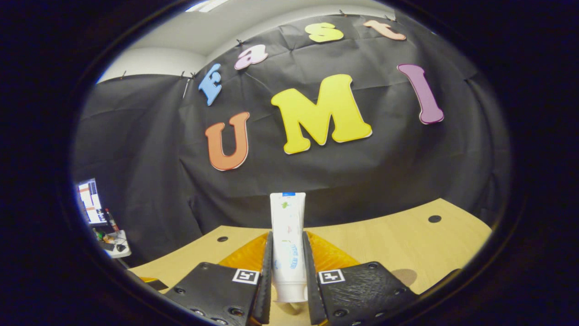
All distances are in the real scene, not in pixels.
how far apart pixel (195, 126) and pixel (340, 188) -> Approx. 101.8 centimeters.
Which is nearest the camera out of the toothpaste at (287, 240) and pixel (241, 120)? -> The toothpaste at (287, 240).
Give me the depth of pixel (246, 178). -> Approx. 69.1 centimeters.
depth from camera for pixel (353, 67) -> Approx. 46.7 centimeters.
